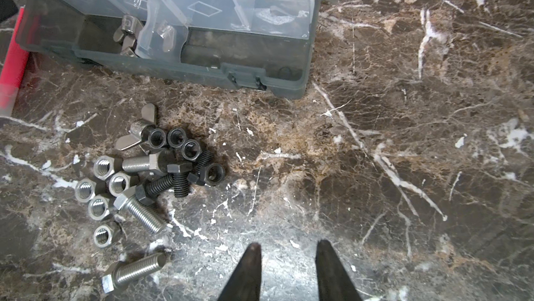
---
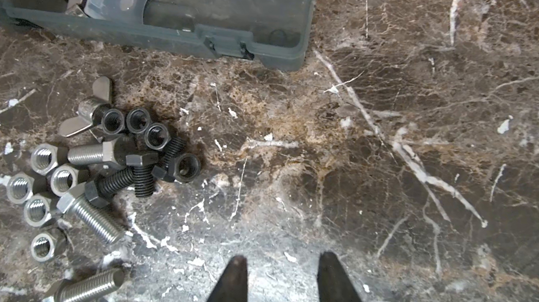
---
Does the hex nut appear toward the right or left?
Left

